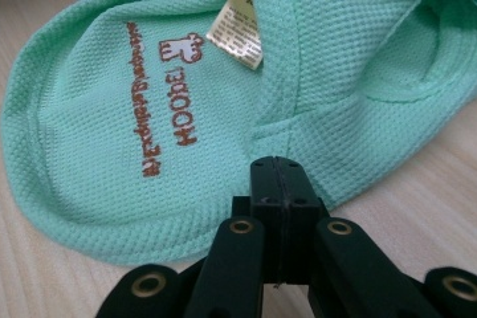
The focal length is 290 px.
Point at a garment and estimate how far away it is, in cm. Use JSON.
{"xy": [129, 100], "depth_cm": 12.1}
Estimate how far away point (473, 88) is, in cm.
10.1
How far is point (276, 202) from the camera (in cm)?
7.4
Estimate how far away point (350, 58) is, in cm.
8.7
